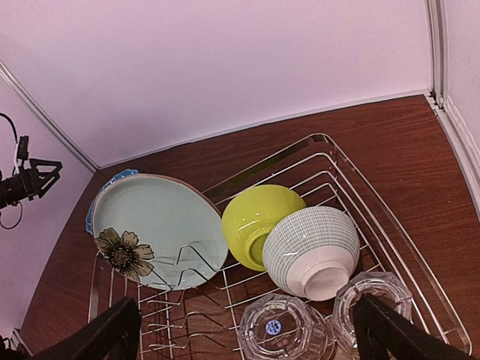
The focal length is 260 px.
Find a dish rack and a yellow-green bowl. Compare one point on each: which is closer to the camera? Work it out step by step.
Dish rack: at (189, 322), depth ≈ 33.9 cm
Yellow-green bowl: at (253, 211), depth ≈ 28.0 cm
Comparison: 28.0 < 33.9
Closer: yellow-green bowl
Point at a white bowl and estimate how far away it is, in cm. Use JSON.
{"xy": [312, 247], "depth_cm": 22.5}
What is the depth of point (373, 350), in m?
0.07
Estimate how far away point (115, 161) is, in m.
0.88
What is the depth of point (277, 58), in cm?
48.5
